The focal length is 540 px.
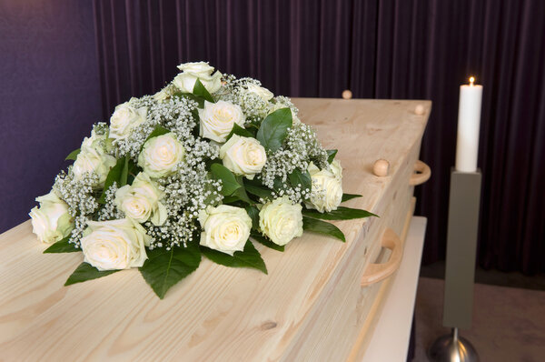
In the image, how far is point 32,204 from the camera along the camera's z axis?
3.10m

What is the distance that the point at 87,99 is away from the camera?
343cm

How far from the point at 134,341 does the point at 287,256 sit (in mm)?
262

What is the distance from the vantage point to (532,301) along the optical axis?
8.46 ft

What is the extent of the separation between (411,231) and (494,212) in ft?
3.46

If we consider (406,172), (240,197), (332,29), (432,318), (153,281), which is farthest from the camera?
(332,29)

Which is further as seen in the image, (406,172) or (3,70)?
(3,70)

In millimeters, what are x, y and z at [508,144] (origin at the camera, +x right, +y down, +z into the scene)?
(1167, -182, 2678)

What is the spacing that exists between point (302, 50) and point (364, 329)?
209 cm

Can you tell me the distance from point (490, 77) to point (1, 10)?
8.22ft

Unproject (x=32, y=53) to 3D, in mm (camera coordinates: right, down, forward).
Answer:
(-1334, -709, 3004)

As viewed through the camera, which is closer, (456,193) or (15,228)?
(15,228)

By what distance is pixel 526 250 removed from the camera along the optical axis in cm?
274

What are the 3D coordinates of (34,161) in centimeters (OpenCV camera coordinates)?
(-135, -11, 307)

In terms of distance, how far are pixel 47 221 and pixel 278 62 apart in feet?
7.77

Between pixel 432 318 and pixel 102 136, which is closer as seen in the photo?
pixel 102 136

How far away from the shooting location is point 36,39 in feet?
9.94

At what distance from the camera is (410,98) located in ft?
9.25

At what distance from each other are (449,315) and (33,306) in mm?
1554

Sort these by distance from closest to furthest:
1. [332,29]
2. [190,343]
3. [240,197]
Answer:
[190,343], [240,197], [332,29]

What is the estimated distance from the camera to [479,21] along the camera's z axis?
2627mm

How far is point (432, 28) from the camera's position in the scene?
2.68m

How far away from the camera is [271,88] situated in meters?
3.16
